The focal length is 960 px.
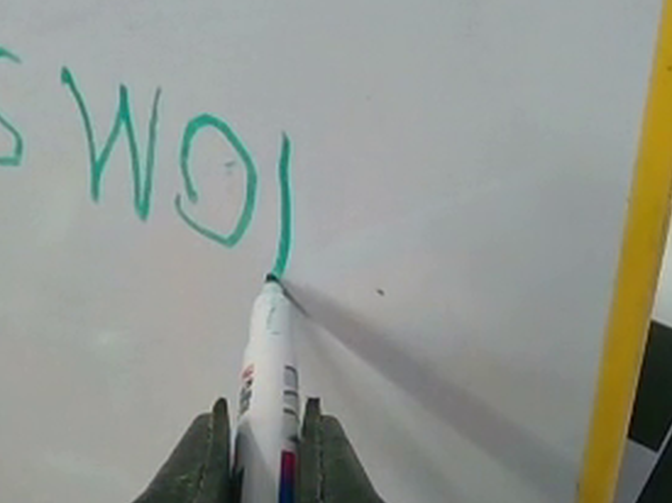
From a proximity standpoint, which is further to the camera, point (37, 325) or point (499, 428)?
point (37, 325)

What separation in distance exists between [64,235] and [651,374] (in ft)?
0.57

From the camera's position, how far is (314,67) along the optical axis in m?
0.18

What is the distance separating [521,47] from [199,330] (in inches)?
4.39

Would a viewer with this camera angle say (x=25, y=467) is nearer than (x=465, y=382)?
No

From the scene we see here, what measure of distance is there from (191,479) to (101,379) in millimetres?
160

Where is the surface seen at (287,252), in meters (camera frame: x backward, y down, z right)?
(-0.202, 0.000, -0.010)

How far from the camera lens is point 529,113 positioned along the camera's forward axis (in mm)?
157

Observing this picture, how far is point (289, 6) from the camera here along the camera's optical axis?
17.5 cm

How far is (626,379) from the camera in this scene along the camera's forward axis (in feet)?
0.55

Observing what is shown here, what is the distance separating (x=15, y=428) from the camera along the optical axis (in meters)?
0.31

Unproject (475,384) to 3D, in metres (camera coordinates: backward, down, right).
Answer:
(-0.188, 0.026, 0.027)

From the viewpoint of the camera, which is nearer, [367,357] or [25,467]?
[367,357]

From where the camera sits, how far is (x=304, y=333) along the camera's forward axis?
0.21 meters

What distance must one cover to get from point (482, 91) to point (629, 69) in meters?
0.03

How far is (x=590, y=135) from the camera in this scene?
0.502 ft

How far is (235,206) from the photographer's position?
205 millimetres

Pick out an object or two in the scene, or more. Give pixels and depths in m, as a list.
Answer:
- white marker [270, 457]: 0.132 m
